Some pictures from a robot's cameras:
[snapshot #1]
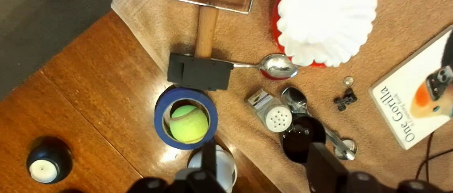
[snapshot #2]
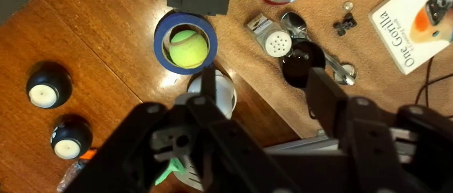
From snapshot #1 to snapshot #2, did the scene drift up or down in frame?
up
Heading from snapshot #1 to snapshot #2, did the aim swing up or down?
down
